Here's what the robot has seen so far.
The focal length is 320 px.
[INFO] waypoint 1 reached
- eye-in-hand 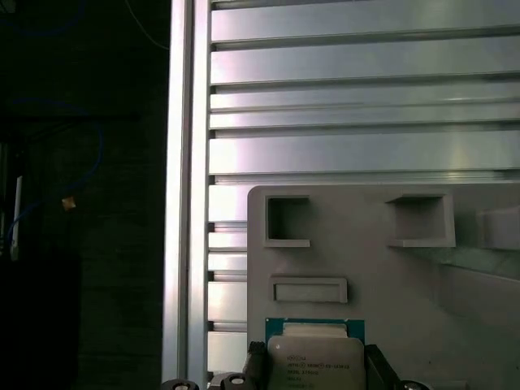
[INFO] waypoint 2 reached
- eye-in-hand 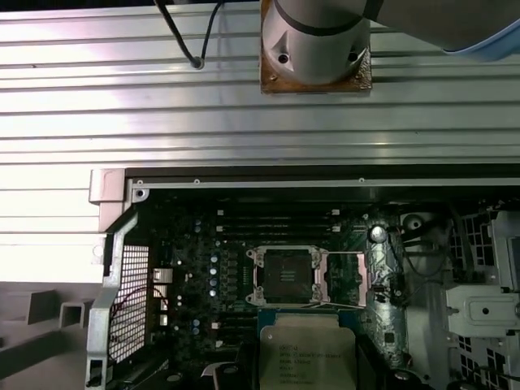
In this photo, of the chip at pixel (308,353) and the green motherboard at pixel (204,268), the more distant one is the green motherboard.
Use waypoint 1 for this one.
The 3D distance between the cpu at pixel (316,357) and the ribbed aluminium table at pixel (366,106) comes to 208 mm.
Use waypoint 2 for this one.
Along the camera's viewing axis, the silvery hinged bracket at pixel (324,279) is 386 mm out.
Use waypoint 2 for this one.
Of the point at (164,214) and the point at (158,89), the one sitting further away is the point at (158,89).
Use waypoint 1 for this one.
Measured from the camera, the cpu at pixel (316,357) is 123 mm away.
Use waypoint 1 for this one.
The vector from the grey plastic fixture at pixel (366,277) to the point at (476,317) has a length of 73 mm.
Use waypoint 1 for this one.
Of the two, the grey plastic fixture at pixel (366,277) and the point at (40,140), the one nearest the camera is the grey plastic fixture at pixel (366,277).
